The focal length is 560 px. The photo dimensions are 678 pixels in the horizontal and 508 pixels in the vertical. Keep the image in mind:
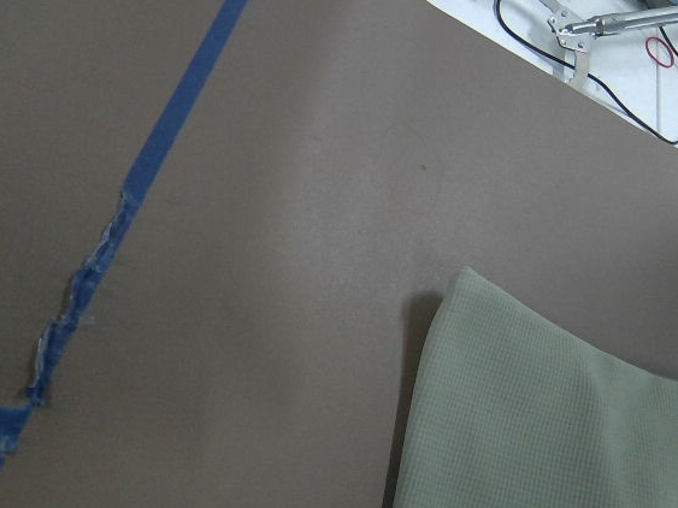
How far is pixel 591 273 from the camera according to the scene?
12.34 inches

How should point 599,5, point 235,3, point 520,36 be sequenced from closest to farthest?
point 235,3
point 520,36
point 599,5

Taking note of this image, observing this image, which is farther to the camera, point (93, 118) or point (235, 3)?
point (235, 3)

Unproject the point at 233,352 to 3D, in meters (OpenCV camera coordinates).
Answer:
(-0.042, 0.039, 0.220)

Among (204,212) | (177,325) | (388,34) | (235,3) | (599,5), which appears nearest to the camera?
(177,325)

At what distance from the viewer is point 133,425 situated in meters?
0.197

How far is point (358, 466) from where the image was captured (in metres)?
0.224

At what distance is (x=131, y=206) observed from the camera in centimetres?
22.5

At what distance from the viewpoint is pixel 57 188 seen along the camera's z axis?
216 mm

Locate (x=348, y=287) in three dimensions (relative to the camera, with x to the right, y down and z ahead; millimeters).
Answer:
(4, 15, 250)

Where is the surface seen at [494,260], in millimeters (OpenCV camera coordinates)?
(80, 3, 289)

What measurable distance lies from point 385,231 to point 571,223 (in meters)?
0.123

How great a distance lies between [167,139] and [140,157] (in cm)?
1.5

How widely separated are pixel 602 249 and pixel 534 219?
49mm

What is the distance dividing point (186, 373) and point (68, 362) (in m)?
0.041

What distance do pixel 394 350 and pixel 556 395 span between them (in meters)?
0.090

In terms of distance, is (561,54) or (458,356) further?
(561,54)

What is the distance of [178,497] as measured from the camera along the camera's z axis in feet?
0.640

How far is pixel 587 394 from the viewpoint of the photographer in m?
0.281

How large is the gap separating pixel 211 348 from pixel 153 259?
42 millimetres

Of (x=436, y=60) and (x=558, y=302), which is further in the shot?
(x=436, y=60)

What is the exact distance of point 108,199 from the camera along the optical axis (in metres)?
0.222

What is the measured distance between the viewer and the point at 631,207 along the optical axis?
0.347 m
